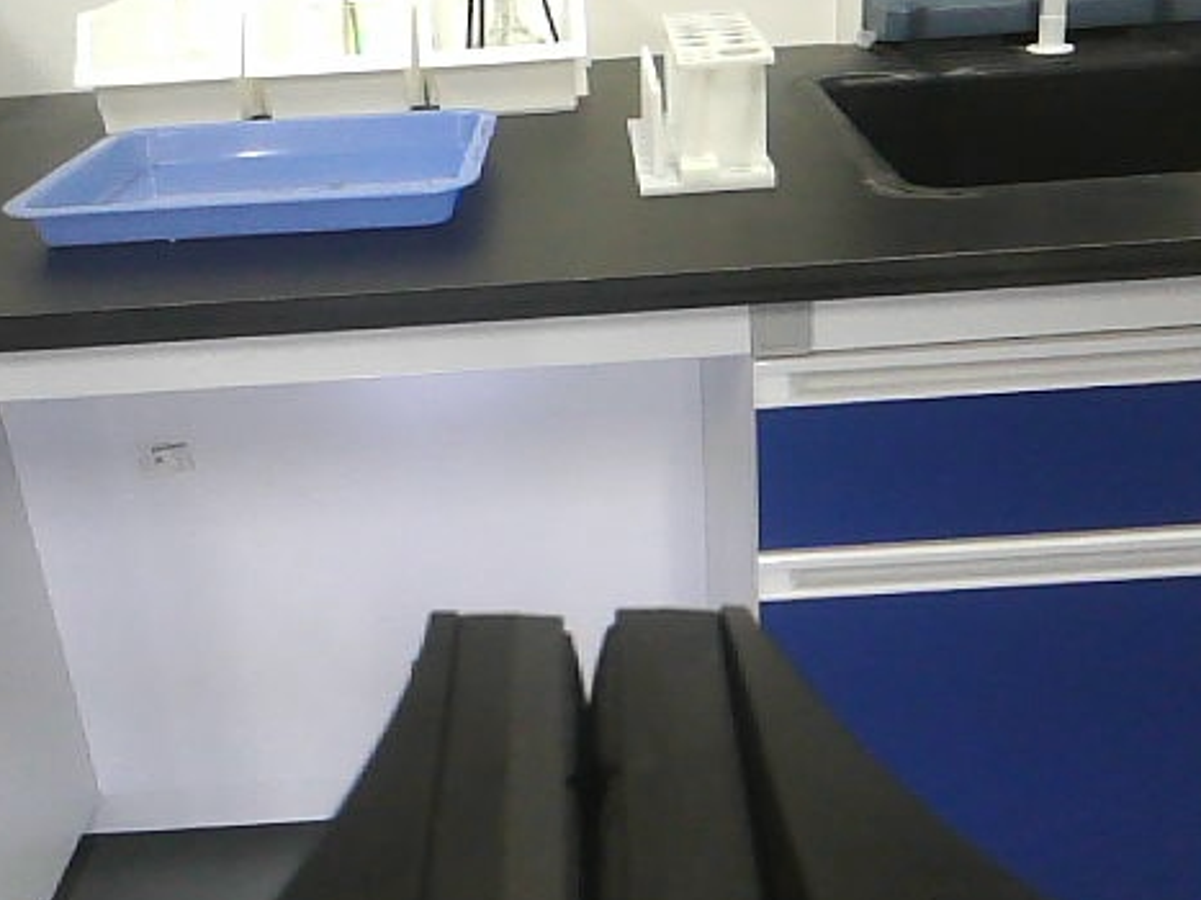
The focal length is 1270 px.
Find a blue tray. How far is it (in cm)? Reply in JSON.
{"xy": [160, 173], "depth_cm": 109.1}
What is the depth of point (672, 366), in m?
1.188
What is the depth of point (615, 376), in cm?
118.9
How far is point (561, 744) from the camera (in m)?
0.094
